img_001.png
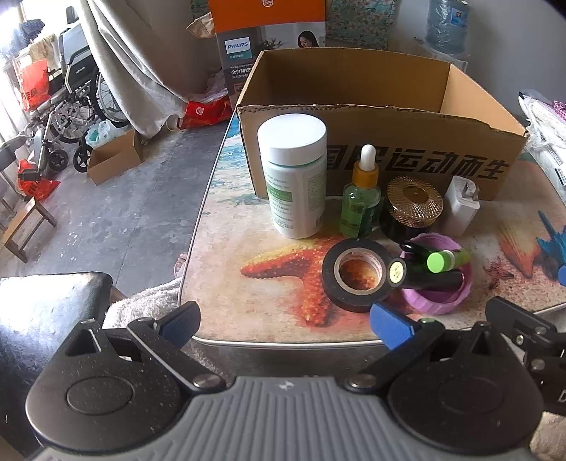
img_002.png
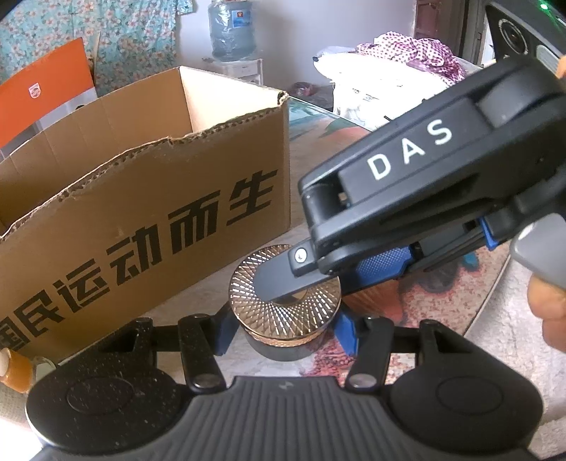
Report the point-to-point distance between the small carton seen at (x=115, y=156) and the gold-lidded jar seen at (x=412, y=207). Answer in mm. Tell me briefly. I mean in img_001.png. roughly 1364 millimetres
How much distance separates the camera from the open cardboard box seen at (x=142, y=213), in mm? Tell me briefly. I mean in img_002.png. 123 millimetres.
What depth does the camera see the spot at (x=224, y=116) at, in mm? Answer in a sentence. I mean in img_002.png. Its depth is about 216 millimetres.
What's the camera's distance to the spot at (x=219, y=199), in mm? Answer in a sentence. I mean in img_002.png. It's roughly 152 millimetres from the lens.
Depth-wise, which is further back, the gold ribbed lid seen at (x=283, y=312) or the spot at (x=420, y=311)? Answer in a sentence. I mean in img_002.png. The farther one is the spot at (x=420, y=311).
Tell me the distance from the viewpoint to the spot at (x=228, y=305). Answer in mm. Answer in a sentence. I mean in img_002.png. It's about 133 millimetres away.
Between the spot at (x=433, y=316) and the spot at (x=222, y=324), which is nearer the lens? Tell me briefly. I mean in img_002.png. the spot at (x=222, y=324)
